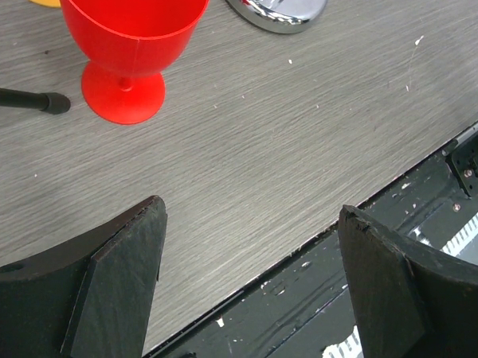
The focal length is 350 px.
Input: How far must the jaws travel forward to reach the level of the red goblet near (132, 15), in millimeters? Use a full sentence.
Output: Moving straight along its axis, the tool tip reaches the level of the red goblet near (132, 15) after 167 mm.
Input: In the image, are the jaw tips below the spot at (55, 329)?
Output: Nope.
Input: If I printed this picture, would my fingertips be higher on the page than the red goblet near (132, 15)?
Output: Nope.
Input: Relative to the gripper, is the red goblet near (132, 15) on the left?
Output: yep
